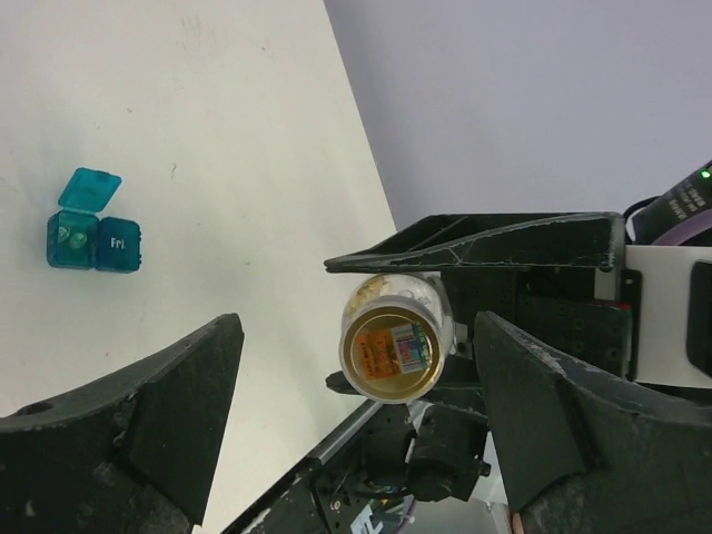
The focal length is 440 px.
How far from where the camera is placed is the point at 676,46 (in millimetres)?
516

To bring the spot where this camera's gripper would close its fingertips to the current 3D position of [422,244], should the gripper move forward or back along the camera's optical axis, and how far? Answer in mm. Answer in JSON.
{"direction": "forward", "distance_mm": 60}

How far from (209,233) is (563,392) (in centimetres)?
37.9

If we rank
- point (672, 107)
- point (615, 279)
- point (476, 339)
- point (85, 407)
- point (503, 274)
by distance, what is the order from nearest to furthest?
point (85, 407)
point (476, 339)
point (615, 279)
point (503, 274)
point (672, 107)

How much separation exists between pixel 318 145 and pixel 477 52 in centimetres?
27.8

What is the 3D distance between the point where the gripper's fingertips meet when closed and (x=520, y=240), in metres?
0.080

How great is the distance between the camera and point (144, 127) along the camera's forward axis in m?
0.378

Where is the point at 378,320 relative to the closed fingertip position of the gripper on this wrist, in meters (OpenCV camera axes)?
(0.008, 0.001, 0.011)

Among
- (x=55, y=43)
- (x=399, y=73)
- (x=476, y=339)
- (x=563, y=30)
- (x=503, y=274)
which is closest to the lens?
(x=476, y=339)

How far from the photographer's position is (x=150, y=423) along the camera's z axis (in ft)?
0.276

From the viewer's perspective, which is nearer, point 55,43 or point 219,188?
point 55,43

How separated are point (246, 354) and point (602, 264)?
0.333 metres

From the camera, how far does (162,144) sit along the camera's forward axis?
390mm

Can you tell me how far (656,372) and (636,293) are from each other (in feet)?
0.110

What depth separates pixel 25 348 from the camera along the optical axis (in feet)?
0.905

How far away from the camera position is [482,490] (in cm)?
41.2

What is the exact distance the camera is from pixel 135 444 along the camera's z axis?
0.078 meters

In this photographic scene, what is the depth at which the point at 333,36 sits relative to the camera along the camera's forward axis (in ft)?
2.210

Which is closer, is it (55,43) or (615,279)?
(615,279)

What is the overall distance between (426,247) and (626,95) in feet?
1.664

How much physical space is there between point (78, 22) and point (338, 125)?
1.122ft

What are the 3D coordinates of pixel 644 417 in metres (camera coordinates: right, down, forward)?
(0.041, 0.022, 0.062)

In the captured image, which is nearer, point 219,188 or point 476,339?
point 476,339

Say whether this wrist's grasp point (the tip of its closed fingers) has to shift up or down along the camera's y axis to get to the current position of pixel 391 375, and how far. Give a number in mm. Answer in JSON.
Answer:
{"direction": "down", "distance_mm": 21}

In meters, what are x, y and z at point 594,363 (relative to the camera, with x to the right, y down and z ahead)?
(0.098, 0.041, 0.183)

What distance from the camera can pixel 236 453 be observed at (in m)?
0.382

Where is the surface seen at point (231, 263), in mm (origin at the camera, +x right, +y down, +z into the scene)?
(-128, -3, 425)
